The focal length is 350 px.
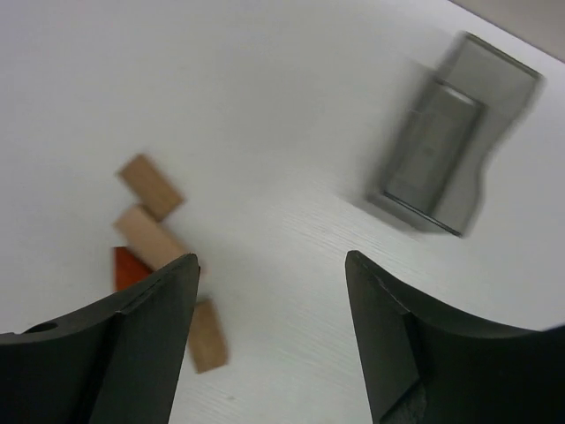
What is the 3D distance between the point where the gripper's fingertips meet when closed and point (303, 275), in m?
0.187

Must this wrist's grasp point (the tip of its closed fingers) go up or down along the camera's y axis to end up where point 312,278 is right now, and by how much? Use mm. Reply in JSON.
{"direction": "down", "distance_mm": 42}

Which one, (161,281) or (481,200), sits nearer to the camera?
(161,281)

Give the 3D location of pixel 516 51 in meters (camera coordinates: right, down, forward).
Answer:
(0.243, -0.170, 0.361)

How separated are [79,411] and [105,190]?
11.60 inches

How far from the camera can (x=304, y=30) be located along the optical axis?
34.8 cm

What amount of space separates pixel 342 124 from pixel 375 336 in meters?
0.274

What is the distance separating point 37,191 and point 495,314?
45.5cm

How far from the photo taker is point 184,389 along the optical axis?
31.7 cm

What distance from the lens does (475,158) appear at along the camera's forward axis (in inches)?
12.98

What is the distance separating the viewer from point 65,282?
0.317m

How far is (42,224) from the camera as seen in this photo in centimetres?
31.9

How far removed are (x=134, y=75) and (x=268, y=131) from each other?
0.460 ft

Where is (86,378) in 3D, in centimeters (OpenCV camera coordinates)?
(-3.7, 3.1, 6.5)

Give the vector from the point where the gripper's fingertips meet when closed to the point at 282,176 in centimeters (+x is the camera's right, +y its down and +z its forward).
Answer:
(0.4, -5.6, 18.7)

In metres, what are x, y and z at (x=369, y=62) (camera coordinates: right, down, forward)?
(0.086, -0.154, 0.350)

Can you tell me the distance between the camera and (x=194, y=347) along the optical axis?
30.6 centimetres

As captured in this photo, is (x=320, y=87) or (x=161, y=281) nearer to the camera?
(x=161, y=281)

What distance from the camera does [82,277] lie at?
1.045 ft

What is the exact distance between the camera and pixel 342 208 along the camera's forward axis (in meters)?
0.338

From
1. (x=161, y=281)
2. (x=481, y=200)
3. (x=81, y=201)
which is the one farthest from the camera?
(x=481, y=200)

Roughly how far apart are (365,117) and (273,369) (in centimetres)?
25.7

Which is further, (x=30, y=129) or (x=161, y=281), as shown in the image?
(x=30, y=129)

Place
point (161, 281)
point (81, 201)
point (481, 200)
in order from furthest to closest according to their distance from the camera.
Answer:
point (481, 200) → point (81, 201) → point (161, 281)

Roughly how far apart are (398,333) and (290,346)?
26.4cm

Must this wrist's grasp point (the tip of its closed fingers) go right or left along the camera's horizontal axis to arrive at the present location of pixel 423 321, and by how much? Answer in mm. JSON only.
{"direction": "right", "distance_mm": 35}

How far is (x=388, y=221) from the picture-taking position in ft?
1.114
